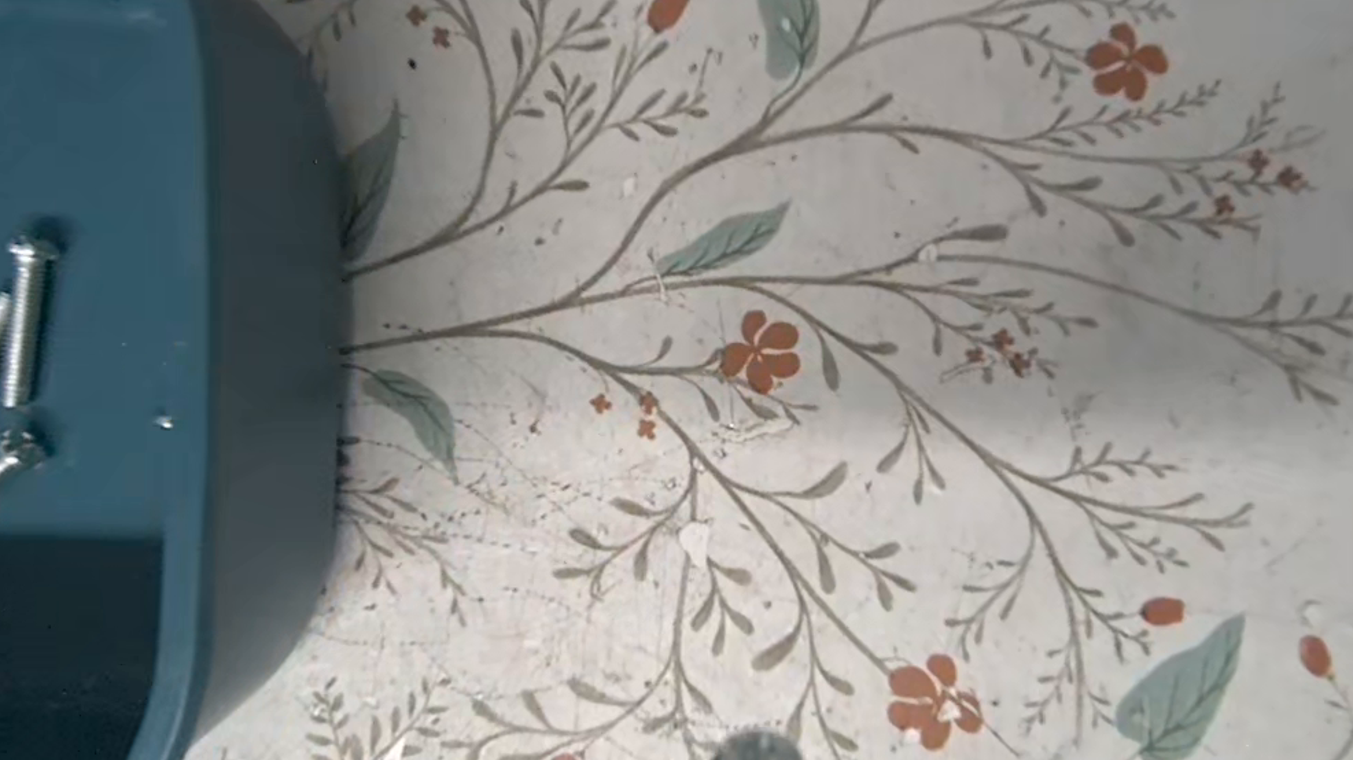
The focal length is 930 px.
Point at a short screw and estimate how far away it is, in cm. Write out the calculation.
Location: (29, 246)
Endpoints: (24, 404), (35, 236)
Size in the image = sqrt((35 - 24)**2 + (404 - 236)**2) = 168 px
Physical size ~ 3.4 cm
Depth = focal length * physical size / size in the image = 930 * 3.4 / 168 = 18.8 cm
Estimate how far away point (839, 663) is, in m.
0.193
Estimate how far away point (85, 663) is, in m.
0.199
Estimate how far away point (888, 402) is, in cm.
19.2
